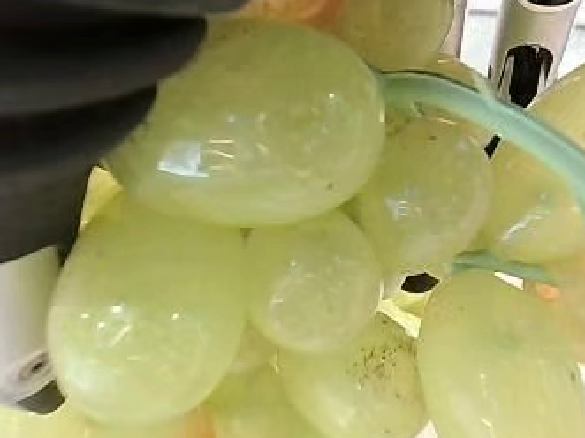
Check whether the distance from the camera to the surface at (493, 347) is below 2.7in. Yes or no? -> No
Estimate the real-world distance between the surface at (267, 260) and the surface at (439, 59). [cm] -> About 4.6cm
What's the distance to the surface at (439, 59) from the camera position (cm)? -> About 9.5cm
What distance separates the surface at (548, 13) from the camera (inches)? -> About 4.8in
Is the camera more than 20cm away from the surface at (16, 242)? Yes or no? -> No
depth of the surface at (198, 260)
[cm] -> About 7.9cm
